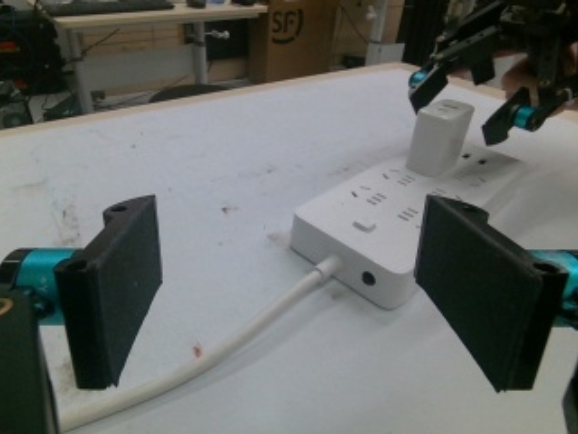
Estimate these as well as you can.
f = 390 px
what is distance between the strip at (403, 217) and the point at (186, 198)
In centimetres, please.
17.4

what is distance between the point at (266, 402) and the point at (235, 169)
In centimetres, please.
23.3

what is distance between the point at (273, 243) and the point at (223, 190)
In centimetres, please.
8.3

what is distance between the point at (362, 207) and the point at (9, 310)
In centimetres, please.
24.2

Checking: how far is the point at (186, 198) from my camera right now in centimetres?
32.8

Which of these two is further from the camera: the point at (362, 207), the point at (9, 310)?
point at (362, 207)

